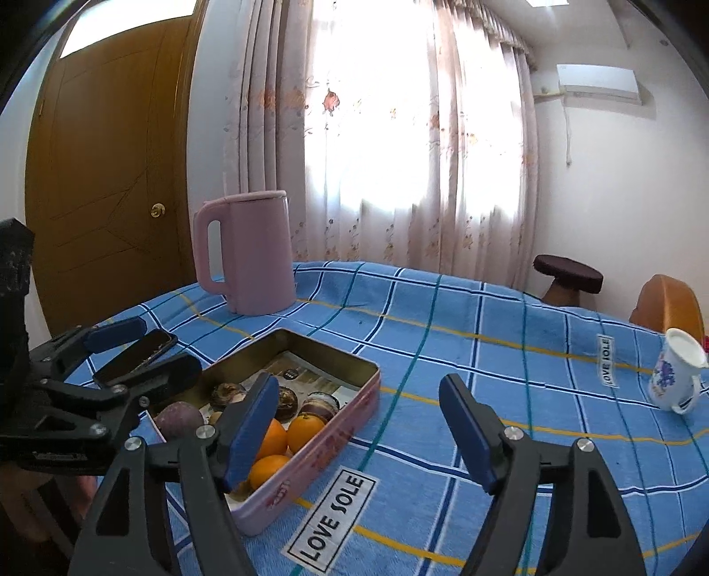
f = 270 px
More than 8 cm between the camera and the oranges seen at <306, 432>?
yes
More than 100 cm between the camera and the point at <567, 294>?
yes
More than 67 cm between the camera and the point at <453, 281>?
no
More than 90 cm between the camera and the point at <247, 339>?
no
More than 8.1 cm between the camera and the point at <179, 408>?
yes
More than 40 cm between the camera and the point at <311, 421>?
no
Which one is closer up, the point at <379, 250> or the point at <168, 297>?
the point at <168, 297>
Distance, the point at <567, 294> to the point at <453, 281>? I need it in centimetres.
approx. 177.3 cm
